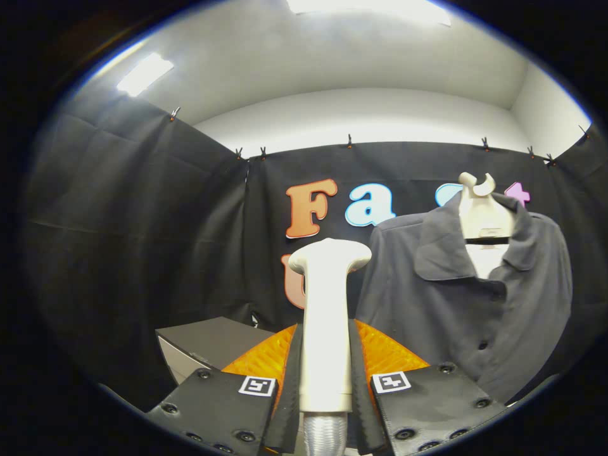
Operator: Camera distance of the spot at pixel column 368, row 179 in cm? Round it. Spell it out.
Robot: ninety-eight centimetres
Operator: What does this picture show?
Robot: A wide-angle view from a gripper shows a cream-white tool with a wide head held between its fingers, a dark grey collared garment on a white hanger, and colourful letters on a black curtain behind.
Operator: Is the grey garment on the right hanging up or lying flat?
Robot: Hanging up
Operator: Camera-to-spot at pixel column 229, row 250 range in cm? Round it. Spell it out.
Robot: one hundred seven centimetres
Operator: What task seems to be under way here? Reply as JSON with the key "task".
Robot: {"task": "steaming a hanging shirt with a handheld garment steamer"}
